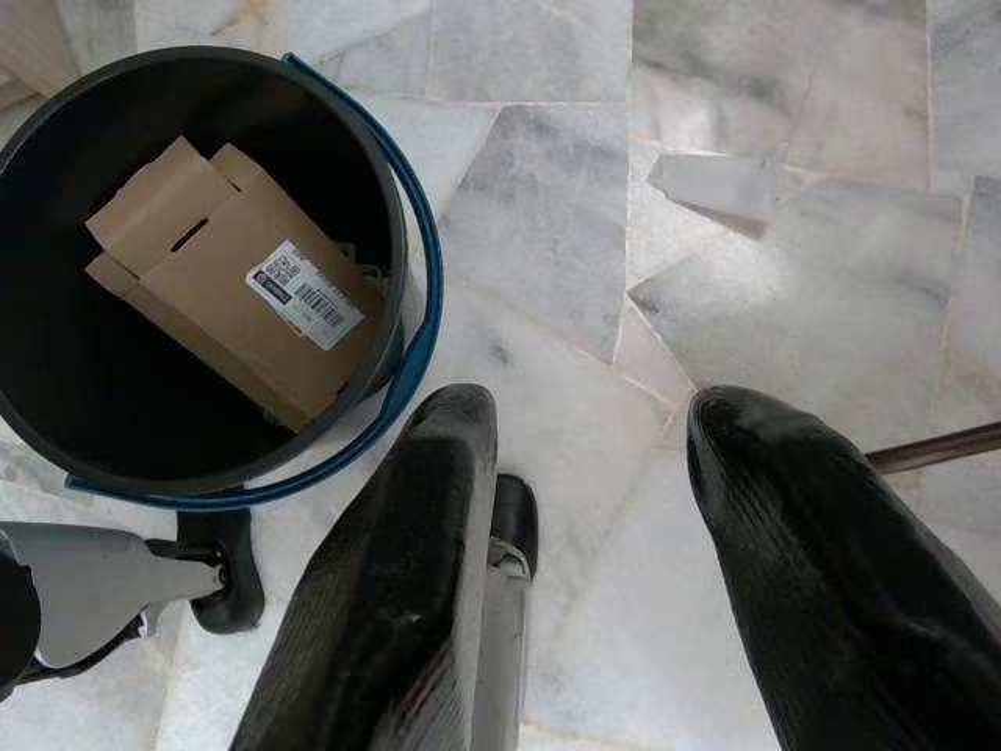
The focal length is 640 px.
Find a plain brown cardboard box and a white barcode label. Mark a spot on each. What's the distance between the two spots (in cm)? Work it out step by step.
Plain brown cardboard box: pixel (179, 274), depth ~ 51.1 cm
White barcode label: pixel (287, 280), depth ~ 55.1 cm
Offset in the image plane ~ 7.4 cm
Depth offset = 55.1 - 51.1 = 4.0 cm
Distance = sqrt(offset in the image plane**2 + depth offset**2) = sqrt(7.4**2 + 4.0**2) = 8.4 cm
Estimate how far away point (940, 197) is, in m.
0.667
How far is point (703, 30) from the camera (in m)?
0.695
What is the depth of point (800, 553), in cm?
6.3
